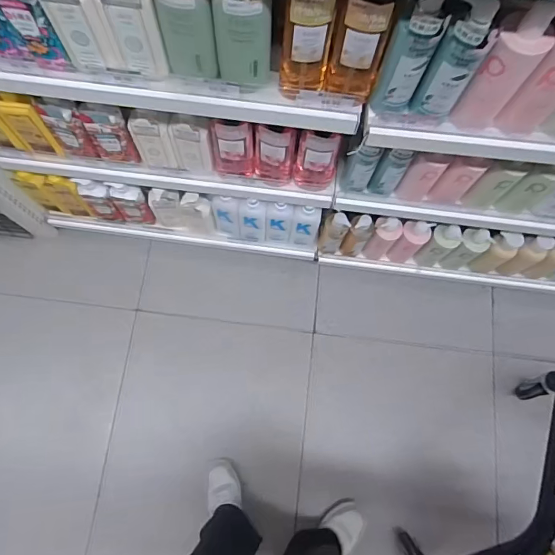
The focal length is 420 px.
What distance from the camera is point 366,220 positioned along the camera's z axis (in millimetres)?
1196

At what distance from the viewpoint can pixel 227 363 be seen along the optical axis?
1357 millimetres

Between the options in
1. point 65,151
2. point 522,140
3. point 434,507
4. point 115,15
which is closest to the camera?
point 115,15

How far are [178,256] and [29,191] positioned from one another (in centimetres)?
50.0

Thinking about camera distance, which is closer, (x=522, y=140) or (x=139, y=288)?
(x=522, y=140)

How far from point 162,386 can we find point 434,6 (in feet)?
3.969

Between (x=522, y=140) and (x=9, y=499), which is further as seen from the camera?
(x=9, y=499)

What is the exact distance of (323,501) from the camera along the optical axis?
1293 millimetres

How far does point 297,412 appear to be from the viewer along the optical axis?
1356 millimetres

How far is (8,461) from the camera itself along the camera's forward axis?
60.73 inches

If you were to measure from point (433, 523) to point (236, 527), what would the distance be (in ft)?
2.383

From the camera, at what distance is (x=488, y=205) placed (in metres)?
1.081

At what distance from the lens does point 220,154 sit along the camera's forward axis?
100.6cm

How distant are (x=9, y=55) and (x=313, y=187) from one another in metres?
0.701

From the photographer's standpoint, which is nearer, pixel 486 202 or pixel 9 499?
pixel 486 202

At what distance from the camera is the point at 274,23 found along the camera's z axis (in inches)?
26.47

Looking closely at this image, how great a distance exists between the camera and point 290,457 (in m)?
1.324

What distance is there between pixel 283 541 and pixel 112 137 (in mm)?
1217

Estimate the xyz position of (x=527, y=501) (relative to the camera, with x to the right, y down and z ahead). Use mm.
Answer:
(740, 665, 1263)

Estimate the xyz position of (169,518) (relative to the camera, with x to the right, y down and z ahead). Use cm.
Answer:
(-33.1, 73.9, 127.1)

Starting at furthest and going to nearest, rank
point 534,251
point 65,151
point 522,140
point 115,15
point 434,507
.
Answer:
point 434,507, point 534,251, point 65,151, point 522,140, point 115,15

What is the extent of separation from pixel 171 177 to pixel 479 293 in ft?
3.634

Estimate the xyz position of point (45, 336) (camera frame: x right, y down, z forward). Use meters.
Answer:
(-0.931, 0.235, 1.652)
